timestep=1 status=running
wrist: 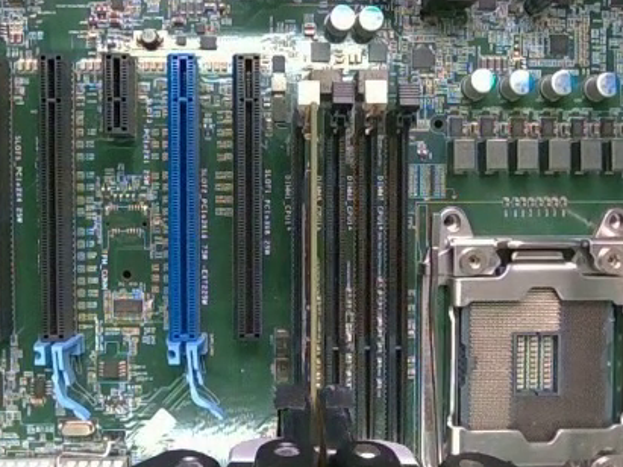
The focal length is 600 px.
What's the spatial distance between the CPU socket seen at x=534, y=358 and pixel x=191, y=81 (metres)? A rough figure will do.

0.14m.

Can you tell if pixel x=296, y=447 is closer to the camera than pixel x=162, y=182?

Yes.

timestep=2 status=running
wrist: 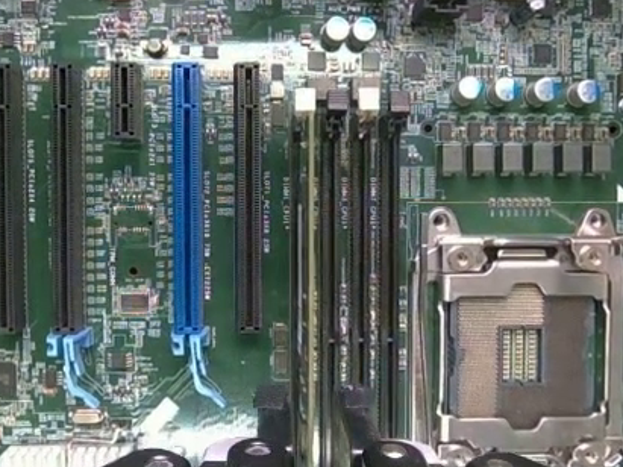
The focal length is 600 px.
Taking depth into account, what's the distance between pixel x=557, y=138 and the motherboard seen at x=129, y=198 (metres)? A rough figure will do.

0.15m.

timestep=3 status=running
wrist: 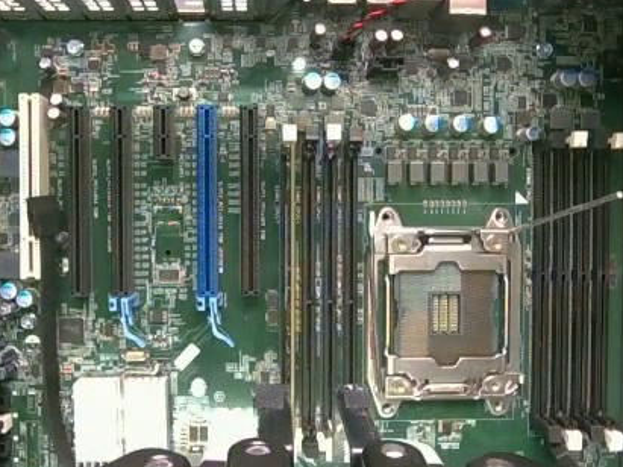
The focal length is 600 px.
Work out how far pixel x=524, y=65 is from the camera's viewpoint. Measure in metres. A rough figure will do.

0.30m.

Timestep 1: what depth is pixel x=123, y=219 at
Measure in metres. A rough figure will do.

0.19m.

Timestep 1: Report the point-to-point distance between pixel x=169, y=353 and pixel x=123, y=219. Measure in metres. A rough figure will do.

0.05m.

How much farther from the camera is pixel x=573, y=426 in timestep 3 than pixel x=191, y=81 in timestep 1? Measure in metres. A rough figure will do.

0.11m.

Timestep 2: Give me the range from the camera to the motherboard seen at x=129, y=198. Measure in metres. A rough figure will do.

0.20m.

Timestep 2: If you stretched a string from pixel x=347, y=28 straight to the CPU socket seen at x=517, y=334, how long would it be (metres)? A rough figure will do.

0.12m.

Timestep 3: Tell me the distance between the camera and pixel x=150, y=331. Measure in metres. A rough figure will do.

0.29m.

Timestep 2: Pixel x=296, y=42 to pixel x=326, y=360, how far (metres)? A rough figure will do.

0.11m.

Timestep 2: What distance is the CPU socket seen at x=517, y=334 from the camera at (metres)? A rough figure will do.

0.22m.

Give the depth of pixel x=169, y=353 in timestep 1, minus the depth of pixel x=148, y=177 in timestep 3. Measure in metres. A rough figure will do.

-0.10m.

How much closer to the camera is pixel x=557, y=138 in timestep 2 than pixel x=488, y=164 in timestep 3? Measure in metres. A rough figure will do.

0.08m.

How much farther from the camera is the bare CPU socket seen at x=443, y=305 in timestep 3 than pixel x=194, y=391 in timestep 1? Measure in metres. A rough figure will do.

0.12m.

